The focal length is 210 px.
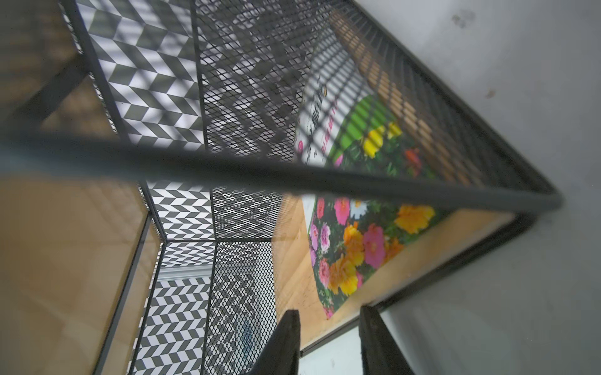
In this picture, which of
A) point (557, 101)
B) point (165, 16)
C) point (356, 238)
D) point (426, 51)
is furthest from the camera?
point (165, 16)

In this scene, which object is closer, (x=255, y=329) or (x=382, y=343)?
(x=382, y=343)

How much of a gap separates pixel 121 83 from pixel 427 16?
0.938ft

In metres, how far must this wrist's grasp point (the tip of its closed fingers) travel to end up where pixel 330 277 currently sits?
0.027

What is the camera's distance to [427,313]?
0.081 m

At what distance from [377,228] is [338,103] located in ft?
0.200

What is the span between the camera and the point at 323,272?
4.94 inches

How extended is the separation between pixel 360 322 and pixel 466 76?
0.286ft

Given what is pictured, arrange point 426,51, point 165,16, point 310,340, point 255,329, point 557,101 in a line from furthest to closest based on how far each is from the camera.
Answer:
point 255,329
point 165,16
point 310,340
point 426,51
point 557,101

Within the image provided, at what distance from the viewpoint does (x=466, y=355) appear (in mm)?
67

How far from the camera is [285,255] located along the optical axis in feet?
0.792

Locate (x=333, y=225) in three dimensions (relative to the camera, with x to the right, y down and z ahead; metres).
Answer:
(0.014, 0.016, 0.115)

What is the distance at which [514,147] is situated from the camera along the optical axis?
0.055 meters

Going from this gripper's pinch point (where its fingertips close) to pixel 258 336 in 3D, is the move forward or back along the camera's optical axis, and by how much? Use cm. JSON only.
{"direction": "forward", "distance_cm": 15.8}

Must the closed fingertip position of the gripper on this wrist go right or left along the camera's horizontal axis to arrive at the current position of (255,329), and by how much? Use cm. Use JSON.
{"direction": "left", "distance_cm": 6.6}

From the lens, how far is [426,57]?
76 millimetres

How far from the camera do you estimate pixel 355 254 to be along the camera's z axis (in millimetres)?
98

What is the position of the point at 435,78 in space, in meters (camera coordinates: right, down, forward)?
(0.044, -0.037, 0.073)

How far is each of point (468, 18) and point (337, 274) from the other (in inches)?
4.25

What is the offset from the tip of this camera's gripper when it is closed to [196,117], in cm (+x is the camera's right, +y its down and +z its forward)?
(-13.8, -13.7, 16.2)

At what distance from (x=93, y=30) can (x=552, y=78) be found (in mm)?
315

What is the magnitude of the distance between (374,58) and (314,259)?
10.6cm

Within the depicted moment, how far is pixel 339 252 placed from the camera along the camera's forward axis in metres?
0.108

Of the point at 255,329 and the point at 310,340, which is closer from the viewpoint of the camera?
the point at 310,340

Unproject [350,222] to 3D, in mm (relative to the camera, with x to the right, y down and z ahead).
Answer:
(20, 13, 101)

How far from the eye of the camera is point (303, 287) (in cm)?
17.4

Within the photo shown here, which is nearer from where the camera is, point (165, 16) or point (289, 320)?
point (289, 320)
